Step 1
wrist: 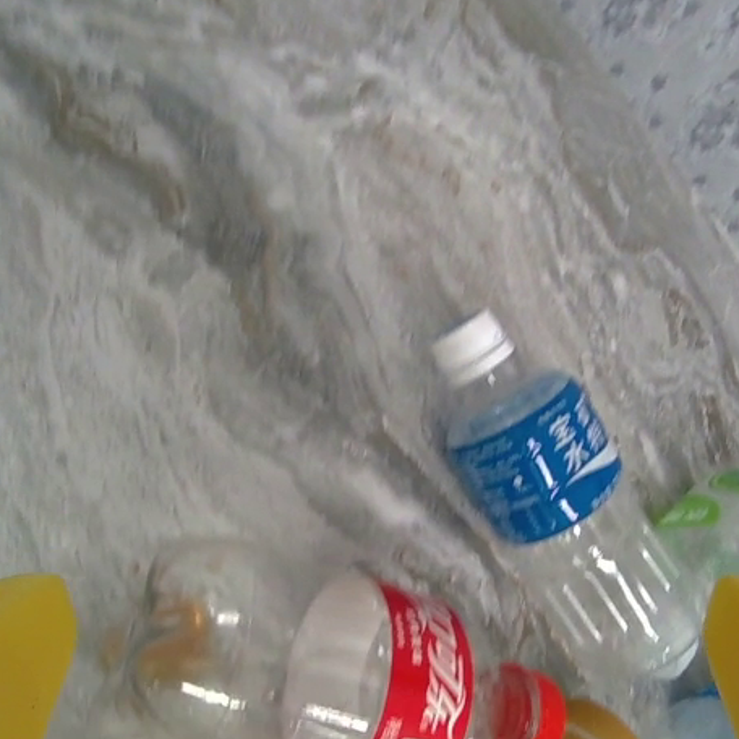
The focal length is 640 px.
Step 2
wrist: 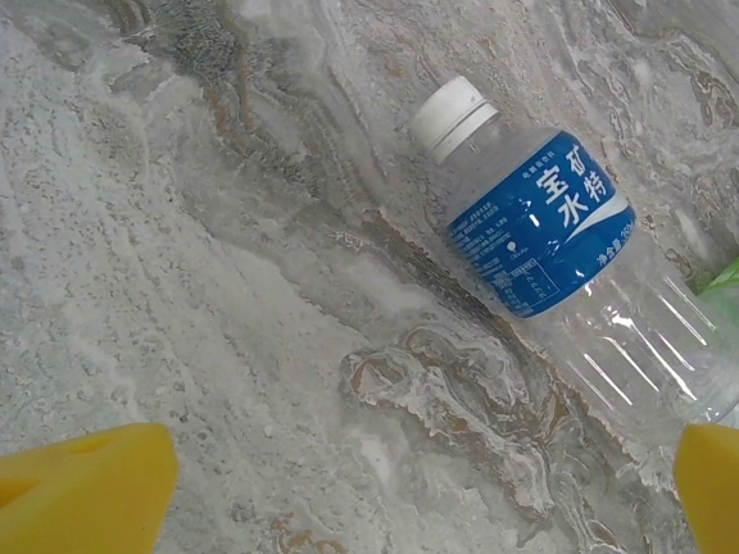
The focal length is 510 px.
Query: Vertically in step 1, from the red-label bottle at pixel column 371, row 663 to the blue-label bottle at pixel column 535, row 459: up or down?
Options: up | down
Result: up
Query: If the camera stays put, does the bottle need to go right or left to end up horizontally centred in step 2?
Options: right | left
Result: left
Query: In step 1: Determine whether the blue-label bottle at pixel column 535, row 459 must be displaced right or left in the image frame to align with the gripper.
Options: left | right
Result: left
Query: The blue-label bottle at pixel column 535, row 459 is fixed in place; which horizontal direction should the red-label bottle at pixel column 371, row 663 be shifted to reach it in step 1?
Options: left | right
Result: right
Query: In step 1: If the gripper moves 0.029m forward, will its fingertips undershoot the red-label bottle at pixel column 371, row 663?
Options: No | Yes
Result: Yes
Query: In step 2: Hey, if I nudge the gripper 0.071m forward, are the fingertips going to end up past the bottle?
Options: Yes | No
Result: No
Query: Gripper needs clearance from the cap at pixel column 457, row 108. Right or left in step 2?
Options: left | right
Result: left
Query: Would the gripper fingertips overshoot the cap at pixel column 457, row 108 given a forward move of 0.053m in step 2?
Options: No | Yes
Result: No
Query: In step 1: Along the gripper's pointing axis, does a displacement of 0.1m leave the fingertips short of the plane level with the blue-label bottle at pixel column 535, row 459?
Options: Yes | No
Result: Yes
